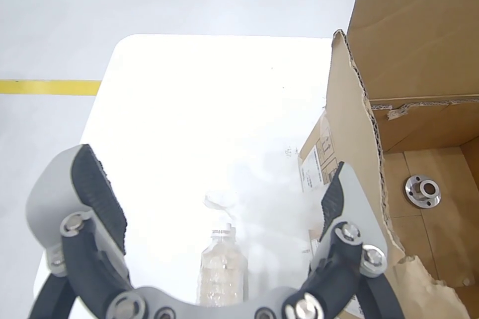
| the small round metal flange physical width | 5.5 cm |
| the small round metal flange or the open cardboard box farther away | The small round metal flange |
